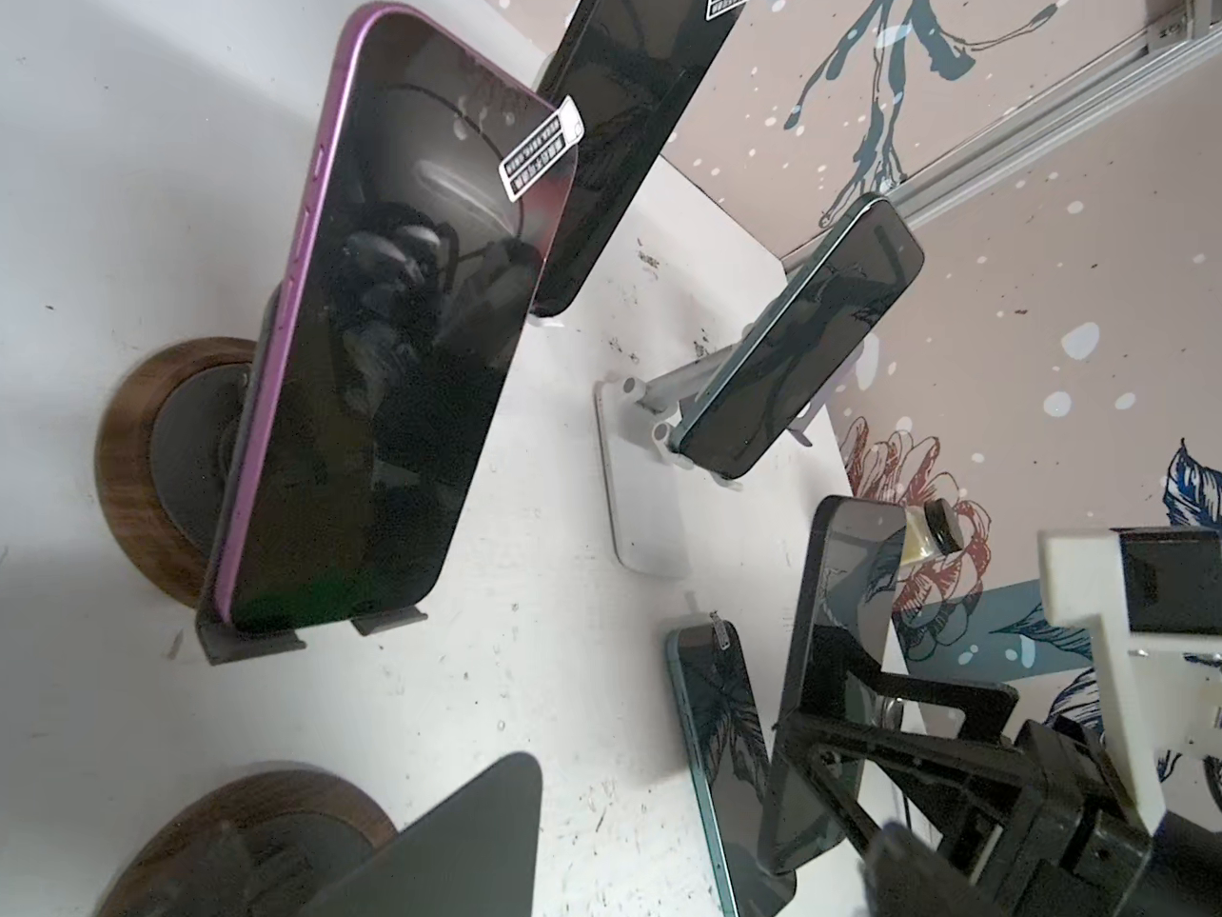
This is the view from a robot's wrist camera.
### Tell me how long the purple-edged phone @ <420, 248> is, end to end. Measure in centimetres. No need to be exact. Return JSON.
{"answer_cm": 14}

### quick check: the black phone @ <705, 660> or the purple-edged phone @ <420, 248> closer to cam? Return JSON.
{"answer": "purple-edged phone"}

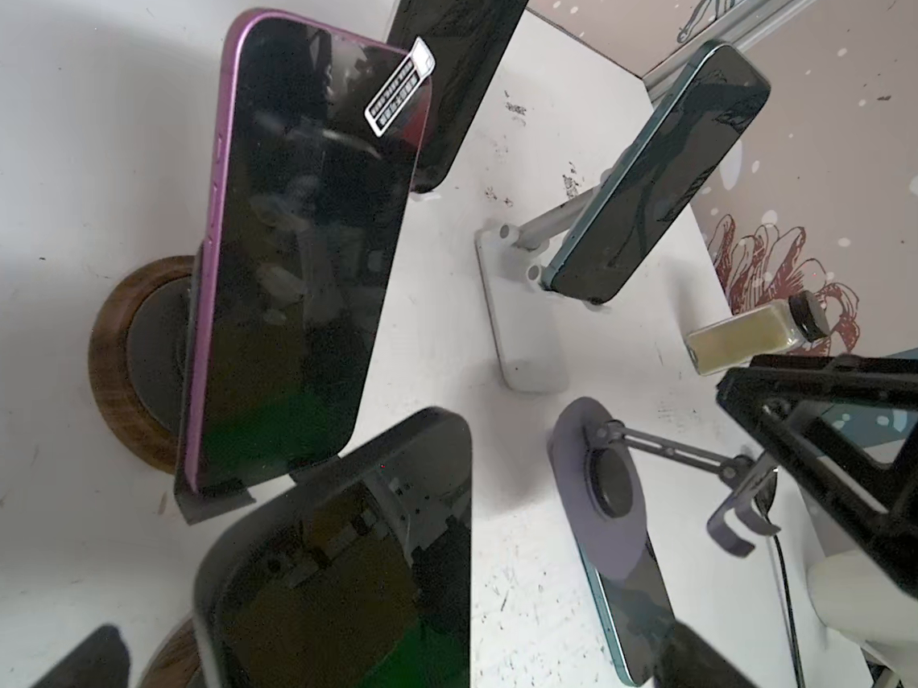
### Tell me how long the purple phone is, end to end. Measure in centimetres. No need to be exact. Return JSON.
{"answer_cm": 14}

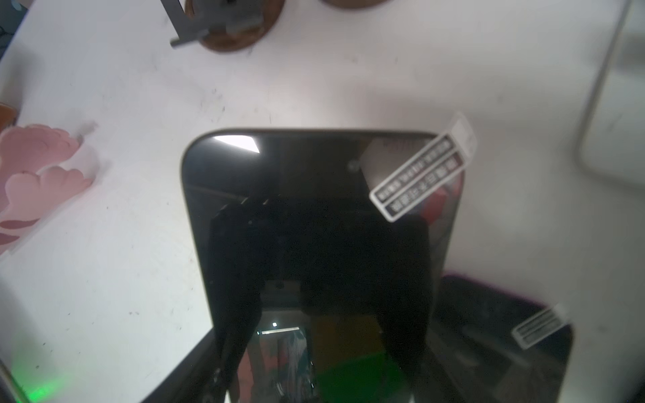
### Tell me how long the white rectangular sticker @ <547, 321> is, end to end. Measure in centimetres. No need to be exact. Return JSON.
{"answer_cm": 3}

